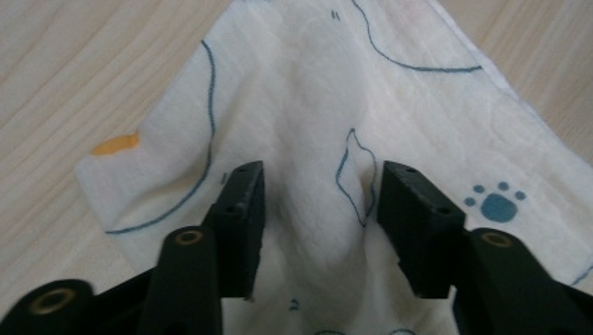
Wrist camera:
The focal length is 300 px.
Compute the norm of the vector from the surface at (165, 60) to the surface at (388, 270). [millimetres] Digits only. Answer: 119
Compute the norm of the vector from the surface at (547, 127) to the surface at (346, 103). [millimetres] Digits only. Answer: 89
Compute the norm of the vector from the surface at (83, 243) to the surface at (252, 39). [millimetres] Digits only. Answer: 97
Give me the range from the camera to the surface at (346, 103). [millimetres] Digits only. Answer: 97
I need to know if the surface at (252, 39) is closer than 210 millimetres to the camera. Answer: yes
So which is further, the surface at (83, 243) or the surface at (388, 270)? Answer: surface at (83, 243)
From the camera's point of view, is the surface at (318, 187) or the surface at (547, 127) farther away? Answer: surface at (547, 127)
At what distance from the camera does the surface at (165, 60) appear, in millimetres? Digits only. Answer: 129
